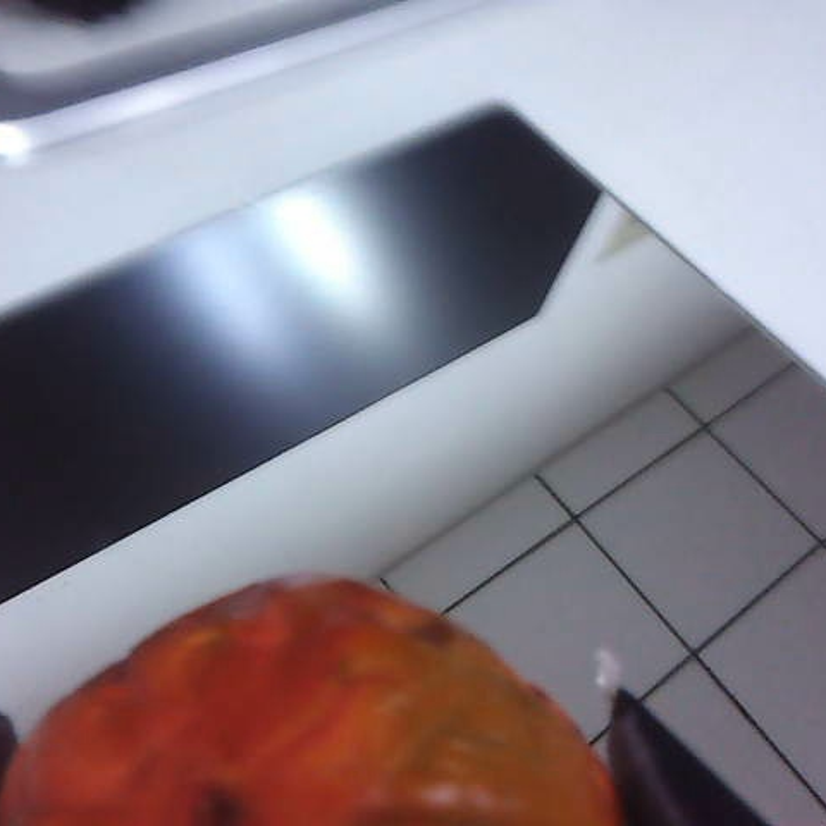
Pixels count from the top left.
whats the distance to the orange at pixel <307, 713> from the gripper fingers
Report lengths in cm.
2.4 cm
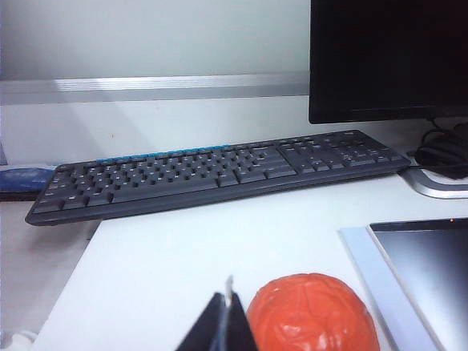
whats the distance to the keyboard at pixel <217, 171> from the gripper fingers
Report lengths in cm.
34.9 cm
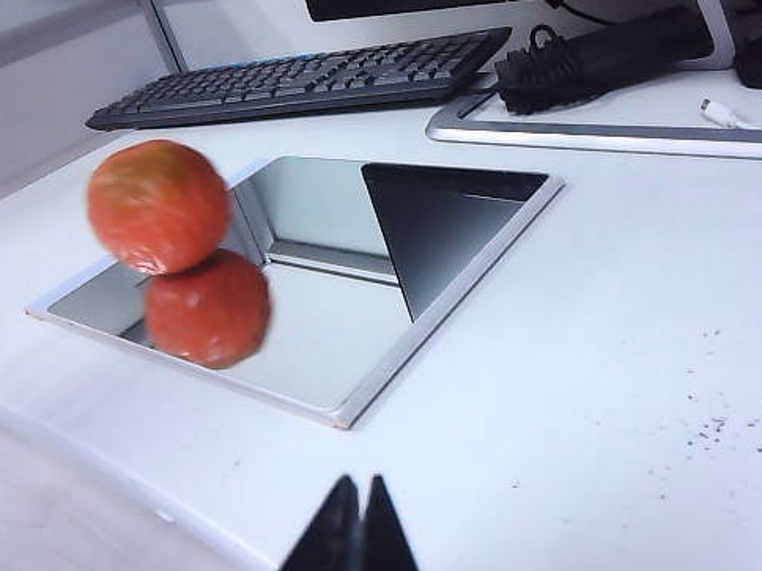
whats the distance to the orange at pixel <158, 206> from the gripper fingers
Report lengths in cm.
31.5 cm
